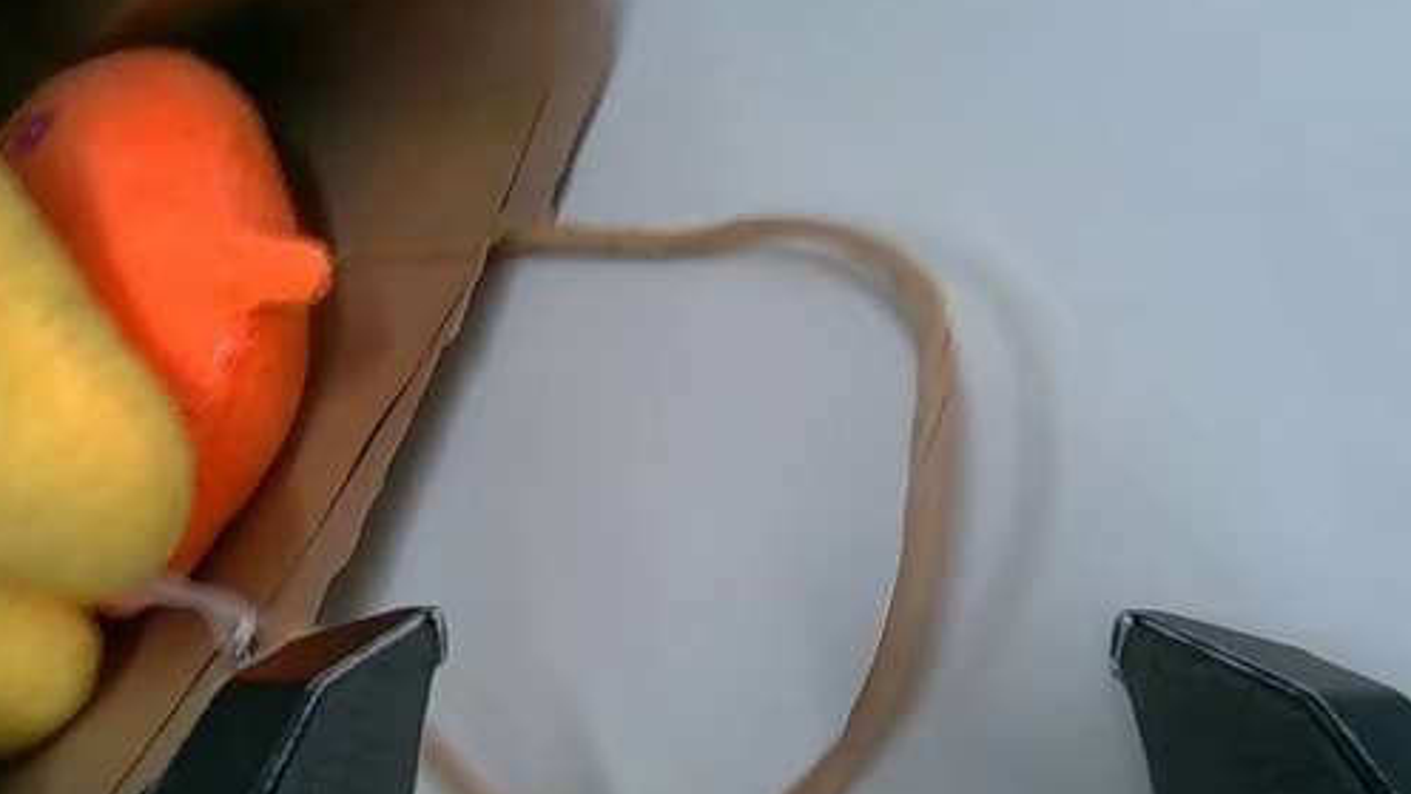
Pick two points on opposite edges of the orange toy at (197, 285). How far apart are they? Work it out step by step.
Physical size: about 6.7 cm
Endpoints: (110, 59), (269, 470)
Size in the image = sqrt((269 - 110)^2 + (470 - 59)^2) = 441 px
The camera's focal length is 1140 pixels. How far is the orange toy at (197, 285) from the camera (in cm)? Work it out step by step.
Distance from the camera = focal length * physical size / size in the image = 1140 * 6.7 / 441 = 17.3 cm
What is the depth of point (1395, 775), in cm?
6.7
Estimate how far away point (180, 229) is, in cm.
15.9
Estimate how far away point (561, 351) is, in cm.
17.7
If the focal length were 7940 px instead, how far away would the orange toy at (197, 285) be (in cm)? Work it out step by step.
Distance from the camera = focal length * physical size / size in the image = 7940 * 6.7 / 441 = 120.6 cm
